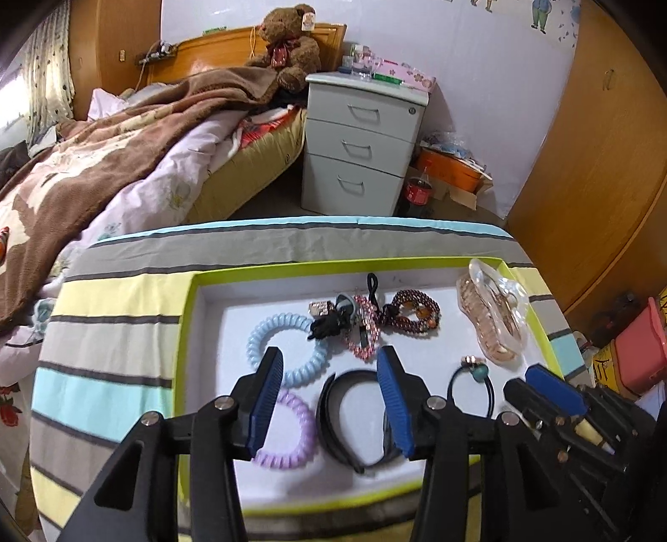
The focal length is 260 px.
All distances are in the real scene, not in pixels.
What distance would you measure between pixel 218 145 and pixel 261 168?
16.6cm

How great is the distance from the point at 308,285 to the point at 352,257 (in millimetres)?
63

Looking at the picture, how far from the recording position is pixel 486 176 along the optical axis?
92.7 centimetres

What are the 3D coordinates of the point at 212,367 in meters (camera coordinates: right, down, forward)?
(-0.081, 0.064, 0.151)

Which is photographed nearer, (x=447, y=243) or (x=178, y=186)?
(x=447, y=243)

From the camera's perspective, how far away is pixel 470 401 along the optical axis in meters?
0.16

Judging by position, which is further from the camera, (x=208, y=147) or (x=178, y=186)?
(x=208, y=147)

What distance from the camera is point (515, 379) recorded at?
0.399 ft

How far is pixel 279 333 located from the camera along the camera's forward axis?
175 millimetres

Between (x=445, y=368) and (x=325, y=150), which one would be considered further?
(x=325, y=150)

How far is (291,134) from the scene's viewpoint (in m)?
0.81

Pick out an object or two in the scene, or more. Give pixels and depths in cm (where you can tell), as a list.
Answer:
- striped desk (121, 291): 17.8 cm
- black band (332, 417)

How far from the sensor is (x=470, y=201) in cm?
98.4

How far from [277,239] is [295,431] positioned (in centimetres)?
16.8

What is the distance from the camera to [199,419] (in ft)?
0.20

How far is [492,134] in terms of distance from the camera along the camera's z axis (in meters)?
0.95

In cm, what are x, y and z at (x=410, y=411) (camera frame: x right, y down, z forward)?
(2.5, 4.5, 7.3)

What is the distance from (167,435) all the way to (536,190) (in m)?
1.35
